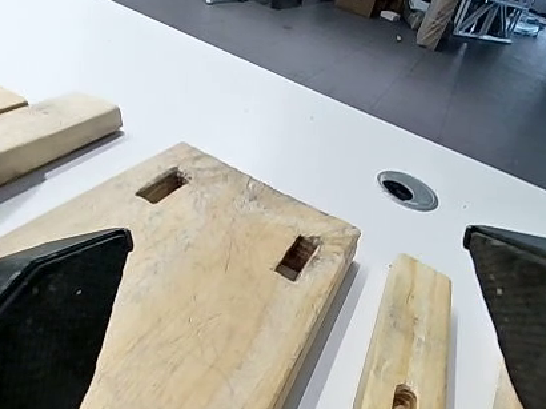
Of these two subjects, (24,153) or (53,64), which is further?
(53,64)

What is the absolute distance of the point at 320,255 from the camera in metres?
0.219

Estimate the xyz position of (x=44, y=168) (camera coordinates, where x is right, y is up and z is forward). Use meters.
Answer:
(-0.141, 0.022, 0.263)

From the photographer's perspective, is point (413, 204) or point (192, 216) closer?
point (192, 216)

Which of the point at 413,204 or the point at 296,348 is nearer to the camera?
the point at 296,348

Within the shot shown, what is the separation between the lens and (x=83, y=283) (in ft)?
0.260

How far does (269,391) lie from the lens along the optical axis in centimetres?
15.1

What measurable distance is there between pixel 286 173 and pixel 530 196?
260mm

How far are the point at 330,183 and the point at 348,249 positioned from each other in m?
0.109

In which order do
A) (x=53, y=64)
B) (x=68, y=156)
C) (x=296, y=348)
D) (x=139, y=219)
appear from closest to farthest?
(x=296, y=348) → (x=139, y=219) → (x=68, y=156) → (x=53, y=64)

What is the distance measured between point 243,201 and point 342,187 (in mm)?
115

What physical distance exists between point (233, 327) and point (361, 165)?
23.2 centimetres

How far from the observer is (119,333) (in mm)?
158

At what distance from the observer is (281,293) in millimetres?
192

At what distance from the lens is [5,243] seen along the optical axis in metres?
0.182

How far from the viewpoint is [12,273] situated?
0.067 meters

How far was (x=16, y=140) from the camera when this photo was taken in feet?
0.804

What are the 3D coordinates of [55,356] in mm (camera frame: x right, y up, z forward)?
(-37, -26, 71)

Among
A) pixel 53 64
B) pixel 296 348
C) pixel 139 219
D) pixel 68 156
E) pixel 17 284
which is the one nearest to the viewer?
pixel 17 284

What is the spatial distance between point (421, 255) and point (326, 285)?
0.113m

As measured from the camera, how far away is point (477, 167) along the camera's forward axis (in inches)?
16.53

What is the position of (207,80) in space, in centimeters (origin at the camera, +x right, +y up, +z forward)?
(-6.7, 12.8, 42.7)
